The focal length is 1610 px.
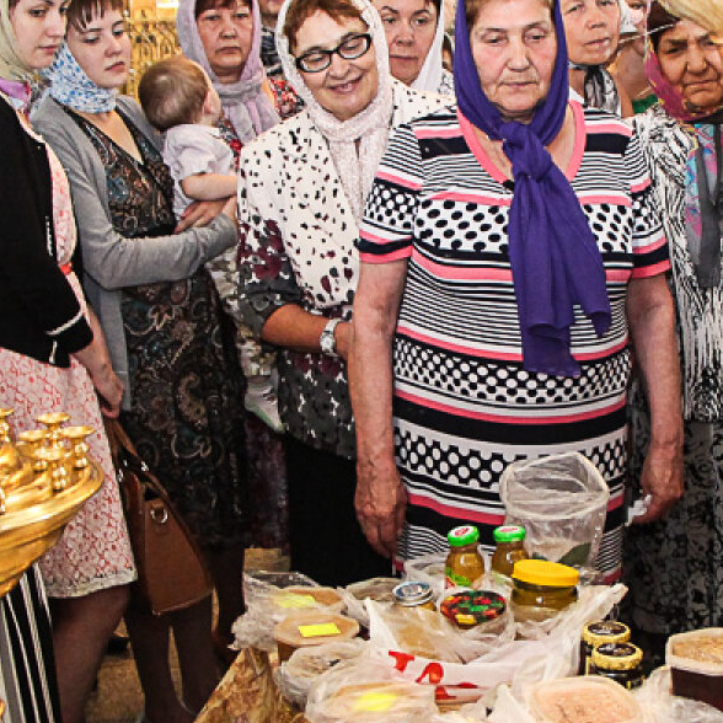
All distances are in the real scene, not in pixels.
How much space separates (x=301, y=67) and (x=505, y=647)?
1919 millimetres

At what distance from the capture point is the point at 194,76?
4768mm

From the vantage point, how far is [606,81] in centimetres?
450

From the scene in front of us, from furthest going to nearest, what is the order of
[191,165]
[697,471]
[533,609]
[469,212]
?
[191,165] → [697,471] → [469,212] → [533,609]

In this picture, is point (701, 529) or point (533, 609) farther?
point (701, 529)

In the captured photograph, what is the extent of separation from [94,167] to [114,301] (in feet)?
1.11

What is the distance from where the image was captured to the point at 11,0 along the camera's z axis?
3858 millimetres

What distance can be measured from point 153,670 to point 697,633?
236cm

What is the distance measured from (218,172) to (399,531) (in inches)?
60.5

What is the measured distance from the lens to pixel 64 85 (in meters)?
4.11

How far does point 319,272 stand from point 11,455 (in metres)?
2.16

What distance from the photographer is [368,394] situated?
3.24m

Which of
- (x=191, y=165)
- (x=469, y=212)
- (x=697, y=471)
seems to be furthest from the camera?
(x=191, y=165)

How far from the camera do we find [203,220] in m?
4.38

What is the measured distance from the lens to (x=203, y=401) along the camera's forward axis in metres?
4.27

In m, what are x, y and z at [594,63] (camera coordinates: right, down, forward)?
(0.63, -0.81, 4.35)

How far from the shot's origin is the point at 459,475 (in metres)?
3.14

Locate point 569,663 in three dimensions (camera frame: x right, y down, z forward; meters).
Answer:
(0.29, 0.42, 2.22)

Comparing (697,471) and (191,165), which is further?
(191,165)

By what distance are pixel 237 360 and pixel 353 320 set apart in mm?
1104

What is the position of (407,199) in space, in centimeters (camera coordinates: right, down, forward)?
(9, -31, 315)

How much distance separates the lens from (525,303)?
2990mm
